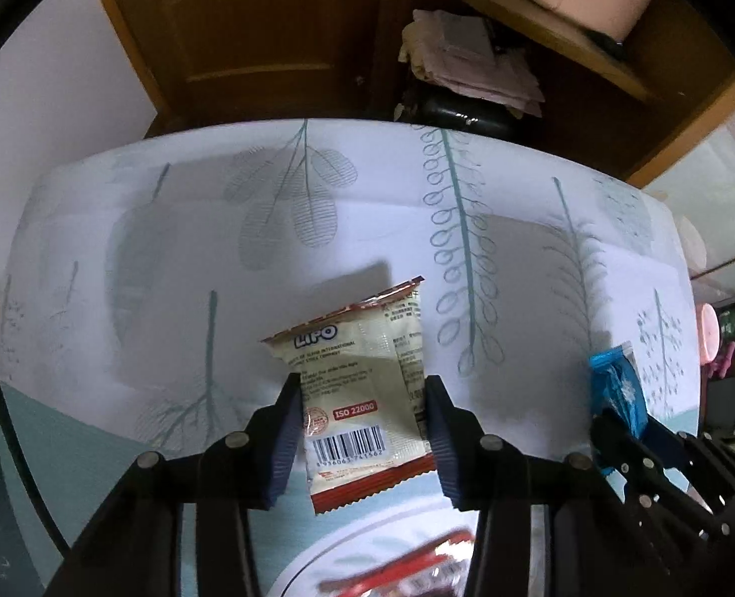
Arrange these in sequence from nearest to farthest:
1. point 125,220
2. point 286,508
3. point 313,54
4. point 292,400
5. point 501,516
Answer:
point 501,516 < point 292,400 < point 286,508 < point 125,220 < point 313,54

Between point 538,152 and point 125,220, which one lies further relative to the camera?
point 538,152

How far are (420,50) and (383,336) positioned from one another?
2.139 ft

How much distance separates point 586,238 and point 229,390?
23.4cm

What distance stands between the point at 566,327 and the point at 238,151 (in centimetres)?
22.3

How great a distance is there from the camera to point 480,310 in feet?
0.49

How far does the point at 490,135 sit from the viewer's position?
1.864 feet

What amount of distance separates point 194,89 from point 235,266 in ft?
3.82

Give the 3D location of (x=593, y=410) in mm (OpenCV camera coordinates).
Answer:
(136, 66, 140)

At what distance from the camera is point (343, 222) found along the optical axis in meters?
0.16

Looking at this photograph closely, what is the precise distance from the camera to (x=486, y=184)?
0.559ft

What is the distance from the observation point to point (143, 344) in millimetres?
131

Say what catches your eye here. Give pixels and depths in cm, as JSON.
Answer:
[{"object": "round white plate", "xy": [302, 568], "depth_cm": 11.0}]

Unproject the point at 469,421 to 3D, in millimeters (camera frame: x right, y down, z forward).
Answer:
(31, 37, 84)

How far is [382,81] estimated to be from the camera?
2.595 feet

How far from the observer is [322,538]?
0.381ft

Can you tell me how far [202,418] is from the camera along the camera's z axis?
0.13 m

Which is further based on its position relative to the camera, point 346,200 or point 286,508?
point 346,200
